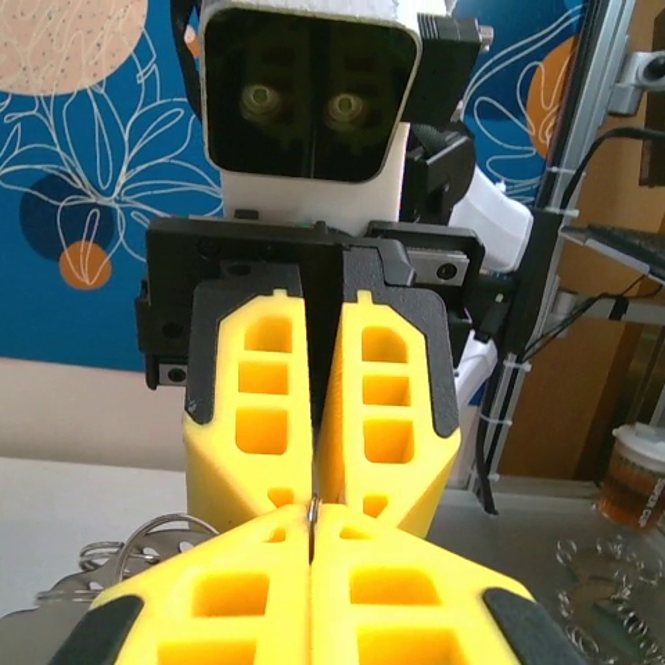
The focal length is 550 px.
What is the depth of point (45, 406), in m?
0.711
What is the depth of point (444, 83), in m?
0.118
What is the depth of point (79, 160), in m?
0.622
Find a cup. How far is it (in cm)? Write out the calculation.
Position in the image: (650, 463)
Edges: (626, 525), (658, 428)
Apparent size = sqrt((658 - 626)**2 + (525 - 428)**2) = 102 px
Actual size ~ 14.3 cm
Distance = focal length * actual size / apparent size = 550 * 14.3 / 102 = 77.1 cm
